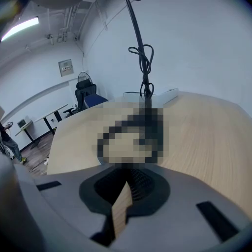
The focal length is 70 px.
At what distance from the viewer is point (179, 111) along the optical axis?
0.248m

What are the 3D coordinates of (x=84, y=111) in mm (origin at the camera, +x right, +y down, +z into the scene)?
(-299, -108, 497)

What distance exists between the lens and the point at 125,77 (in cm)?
105.8

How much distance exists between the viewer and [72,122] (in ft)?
1.195

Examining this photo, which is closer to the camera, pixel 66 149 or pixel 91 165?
pixel 91 165

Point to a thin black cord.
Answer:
(142, 55)

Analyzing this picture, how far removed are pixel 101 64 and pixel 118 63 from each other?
66.0cm

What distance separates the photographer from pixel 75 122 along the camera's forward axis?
350mm

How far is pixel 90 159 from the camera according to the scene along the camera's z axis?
0.149 metres

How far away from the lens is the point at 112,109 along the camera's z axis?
409mm

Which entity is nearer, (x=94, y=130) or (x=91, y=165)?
(x=91, y=165)

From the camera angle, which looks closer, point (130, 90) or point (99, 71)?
point (130, 90)

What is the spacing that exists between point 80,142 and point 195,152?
0.290m

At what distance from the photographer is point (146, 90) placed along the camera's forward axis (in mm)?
177

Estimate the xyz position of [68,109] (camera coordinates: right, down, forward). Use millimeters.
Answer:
(-1035, -280, 1125)

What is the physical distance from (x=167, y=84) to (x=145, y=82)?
0.728 m

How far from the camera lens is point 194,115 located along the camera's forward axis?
0.206 metres

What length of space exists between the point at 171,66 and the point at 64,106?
296.0 cm
